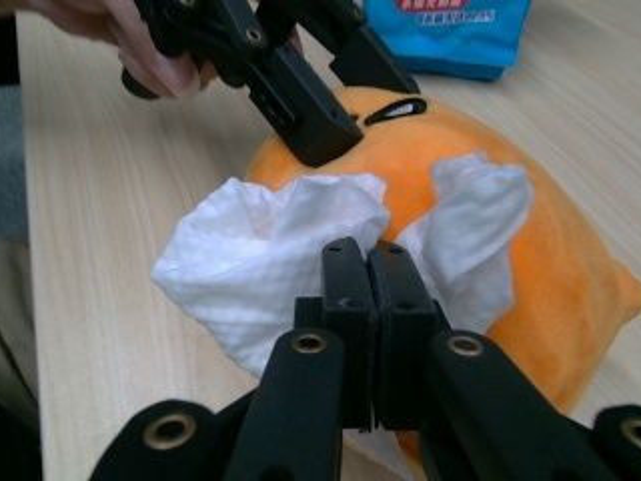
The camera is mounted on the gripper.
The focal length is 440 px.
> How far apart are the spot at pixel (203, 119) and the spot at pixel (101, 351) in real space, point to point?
approx 163 millimetres
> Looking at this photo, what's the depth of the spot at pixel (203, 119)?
Somewhere near 286 millimetres.
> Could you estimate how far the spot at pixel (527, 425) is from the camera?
52 millimetres or so.
